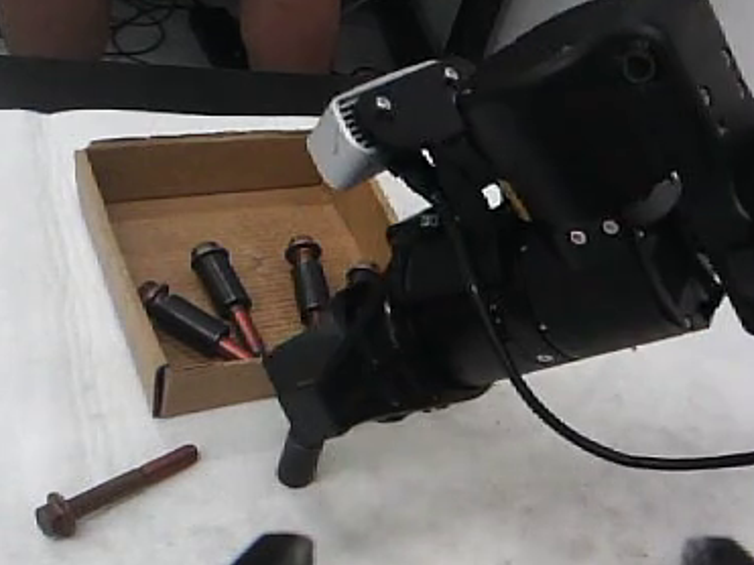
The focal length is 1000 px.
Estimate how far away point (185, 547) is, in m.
0.44
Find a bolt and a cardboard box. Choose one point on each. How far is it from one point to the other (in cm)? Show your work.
Bolt: at (57, 519), depth ≈ 42.0 cm
Cardboard box: at (161, 196), depth ≈ 57.2 cm
Gap across the image ≈ 15.6 cm
Depth gap = 57.2 - 42.0 = 15.2 cm
Distance = sqrt(gap across the image^2 + depth gap^2) = sqrt(15.6^2 + 15.2^2) = 21.8 cm
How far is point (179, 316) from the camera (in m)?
0.51
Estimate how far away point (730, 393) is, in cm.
61.7
